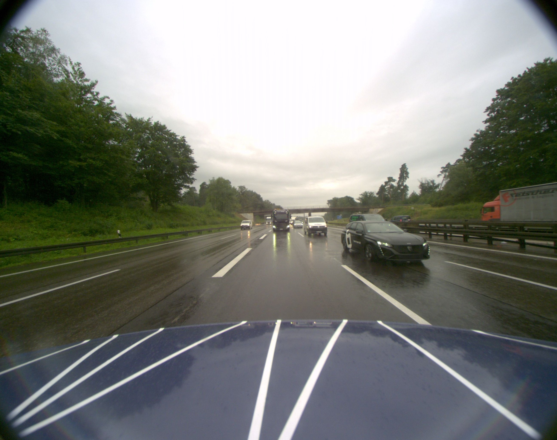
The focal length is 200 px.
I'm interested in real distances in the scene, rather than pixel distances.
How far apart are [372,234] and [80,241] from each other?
59.9ft

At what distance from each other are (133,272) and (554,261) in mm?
14632

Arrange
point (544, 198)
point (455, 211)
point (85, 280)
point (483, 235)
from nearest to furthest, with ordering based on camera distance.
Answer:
point (85, 280) < point (483, 235) < point (544, 198) < point (455, 211)

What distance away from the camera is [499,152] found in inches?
1524

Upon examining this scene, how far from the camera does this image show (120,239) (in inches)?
625

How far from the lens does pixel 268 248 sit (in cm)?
1185

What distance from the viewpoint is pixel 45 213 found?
14.6 m

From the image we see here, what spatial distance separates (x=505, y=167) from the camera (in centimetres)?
3642

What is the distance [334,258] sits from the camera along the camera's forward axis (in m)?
8.36

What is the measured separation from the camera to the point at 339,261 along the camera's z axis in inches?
296

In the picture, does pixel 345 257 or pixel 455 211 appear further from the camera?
pixel 455 211

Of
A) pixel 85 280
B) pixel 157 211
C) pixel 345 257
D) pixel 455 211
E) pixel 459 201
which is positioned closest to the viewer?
pixel 85 280

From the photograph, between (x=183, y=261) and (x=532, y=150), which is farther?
(x=532, y=150)

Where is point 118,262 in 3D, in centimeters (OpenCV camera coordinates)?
(-740, 186, 899)

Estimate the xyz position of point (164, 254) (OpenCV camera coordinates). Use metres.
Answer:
(-6.45, 1.79, 11.00)

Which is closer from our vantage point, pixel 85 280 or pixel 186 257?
pixel 85 280

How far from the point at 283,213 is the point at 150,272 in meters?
22.8

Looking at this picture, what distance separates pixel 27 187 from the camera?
76.2 ft

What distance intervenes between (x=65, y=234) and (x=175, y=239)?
7.86 m

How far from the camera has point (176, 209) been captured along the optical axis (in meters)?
34.7

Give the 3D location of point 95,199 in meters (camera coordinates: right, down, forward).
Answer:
(-27.58, -3.44, 29.36)

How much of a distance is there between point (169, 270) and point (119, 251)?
31.0 feet

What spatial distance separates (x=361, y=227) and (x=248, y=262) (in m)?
4.95
